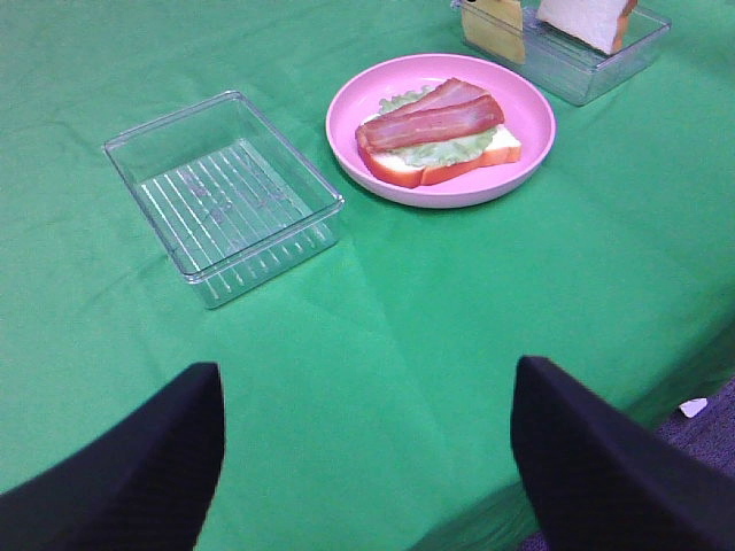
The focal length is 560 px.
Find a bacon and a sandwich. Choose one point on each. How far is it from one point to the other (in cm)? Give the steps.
Bacon: pixel (386, 132), depth ≈ 51.6 cm
Sandwich: pixel (427, 137), depth ≈ 51.1 cm
Gap across the image ≈ 3.7 cm
Depth gap = 51.6 - 51.1 = 0.5 cm
Total distance = √(gap across the image² + depth gap²) = √(3.7² + 0.5²) = 3.7 cm
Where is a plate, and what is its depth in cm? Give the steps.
Position in the image: (530, 115)
Edge pixels: (326, 130), (555, 130)
Size in the image = 555 - 326 = 229 px
Actual size ≈ 20.7 cm
Distance = focal length × actual size / size in the image = 560 × 20.7 / 229 = 50.6 cm
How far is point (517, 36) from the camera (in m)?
0.596
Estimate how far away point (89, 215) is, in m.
0.506
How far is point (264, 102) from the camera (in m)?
0.607
